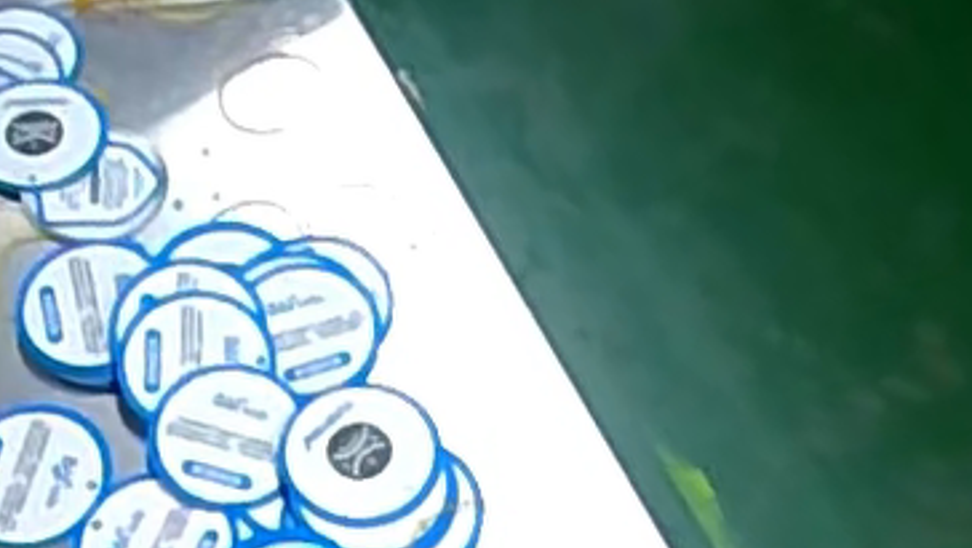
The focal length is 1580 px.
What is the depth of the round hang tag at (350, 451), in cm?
48.4
